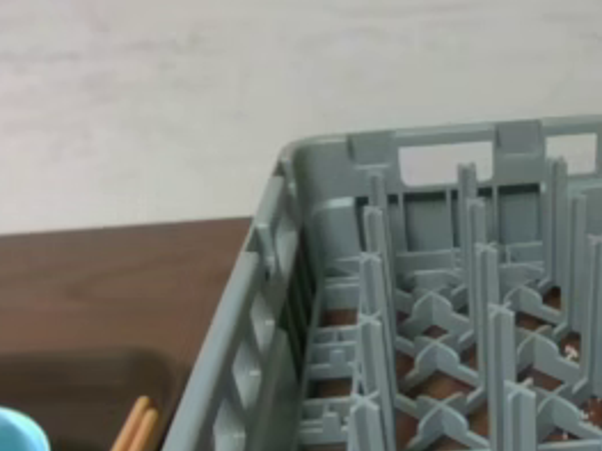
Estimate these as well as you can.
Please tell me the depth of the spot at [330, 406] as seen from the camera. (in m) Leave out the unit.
0.366

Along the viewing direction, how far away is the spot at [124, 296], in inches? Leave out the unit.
21.4

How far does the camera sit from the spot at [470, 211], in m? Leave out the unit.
0.448

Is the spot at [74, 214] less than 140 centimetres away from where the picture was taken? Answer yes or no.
yes

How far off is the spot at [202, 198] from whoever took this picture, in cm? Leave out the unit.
63.5

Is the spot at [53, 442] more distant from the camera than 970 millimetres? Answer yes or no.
no

